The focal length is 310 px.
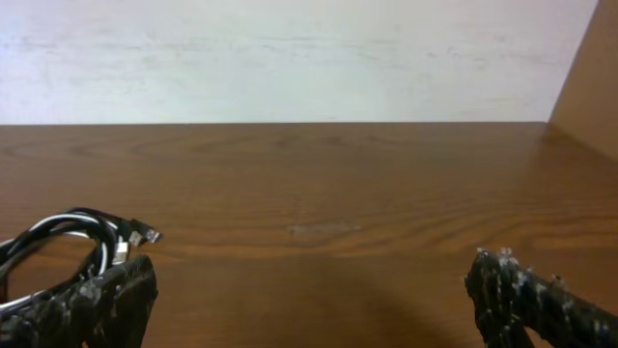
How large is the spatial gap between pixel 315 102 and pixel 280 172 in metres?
0.197

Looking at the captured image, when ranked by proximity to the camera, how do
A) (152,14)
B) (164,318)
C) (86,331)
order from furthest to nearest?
(152,14)
(164,318)
(86,331)

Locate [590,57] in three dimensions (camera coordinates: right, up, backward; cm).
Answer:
(50.8, 20.6, -55.5)

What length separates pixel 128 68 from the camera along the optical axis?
542 mm

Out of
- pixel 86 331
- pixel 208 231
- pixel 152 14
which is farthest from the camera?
pixel 152 14

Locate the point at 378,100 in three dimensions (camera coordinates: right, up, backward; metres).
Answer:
(0.138, 0.139, -0.601)

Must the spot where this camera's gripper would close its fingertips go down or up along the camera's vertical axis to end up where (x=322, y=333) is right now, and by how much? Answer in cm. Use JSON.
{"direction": "down", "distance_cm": 9.6}

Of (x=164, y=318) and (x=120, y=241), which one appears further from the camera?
(x=120, y=241)

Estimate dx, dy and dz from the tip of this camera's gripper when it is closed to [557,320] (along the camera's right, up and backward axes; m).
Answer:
(0.053, 0.004, 0.030)

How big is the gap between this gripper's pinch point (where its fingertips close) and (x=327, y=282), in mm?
213

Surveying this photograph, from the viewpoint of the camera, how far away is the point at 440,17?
531 mm

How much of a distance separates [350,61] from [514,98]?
0.342 meters

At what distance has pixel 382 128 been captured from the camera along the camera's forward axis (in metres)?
0.598

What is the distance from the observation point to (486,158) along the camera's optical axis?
50.9cm

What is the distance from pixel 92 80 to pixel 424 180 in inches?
22.96

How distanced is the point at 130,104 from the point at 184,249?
1.241 ft

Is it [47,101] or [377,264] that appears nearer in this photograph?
[377,264]

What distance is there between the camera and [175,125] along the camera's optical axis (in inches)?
23.36

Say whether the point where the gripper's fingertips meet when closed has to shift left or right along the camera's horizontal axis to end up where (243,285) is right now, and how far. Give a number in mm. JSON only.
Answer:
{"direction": "left", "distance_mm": 58}

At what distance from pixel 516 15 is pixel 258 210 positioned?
55.0 cm

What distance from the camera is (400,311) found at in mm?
270

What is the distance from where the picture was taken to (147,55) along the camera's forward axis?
533mm

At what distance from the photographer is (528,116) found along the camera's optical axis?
0.638 m

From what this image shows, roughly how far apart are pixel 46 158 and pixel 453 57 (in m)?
0.702

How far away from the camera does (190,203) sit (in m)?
0.393

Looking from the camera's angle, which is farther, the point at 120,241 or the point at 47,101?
the point at 47,101

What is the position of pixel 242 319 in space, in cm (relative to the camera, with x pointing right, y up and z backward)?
(-5.3, -12.3, -26.2)
